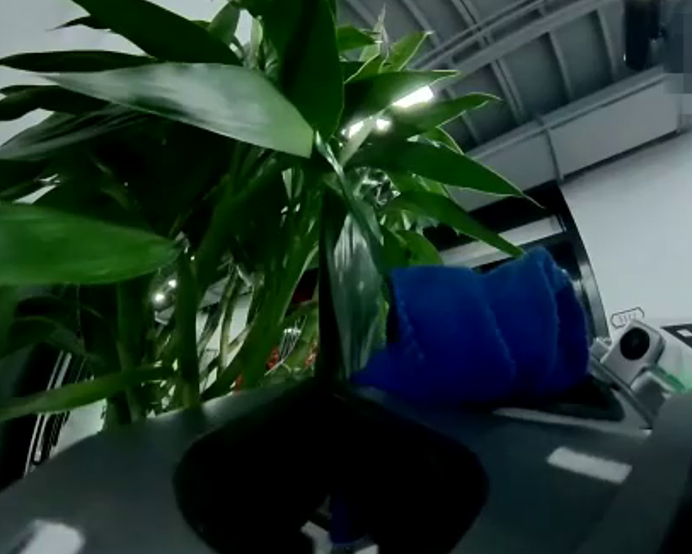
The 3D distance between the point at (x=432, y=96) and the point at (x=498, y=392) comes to 2045 mm.
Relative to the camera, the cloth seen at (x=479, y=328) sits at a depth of 73 mm.
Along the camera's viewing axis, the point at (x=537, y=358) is 71 mm out.
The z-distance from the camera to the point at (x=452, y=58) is 1480 mm.
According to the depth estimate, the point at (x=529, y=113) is 1689 mm from the camera.
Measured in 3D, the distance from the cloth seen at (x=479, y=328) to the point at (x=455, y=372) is 15 mm.
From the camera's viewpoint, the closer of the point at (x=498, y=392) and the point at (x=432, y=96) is the point at (x=498, y=392).
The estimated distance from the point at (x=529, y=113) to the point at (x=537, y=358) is 2580 mm.
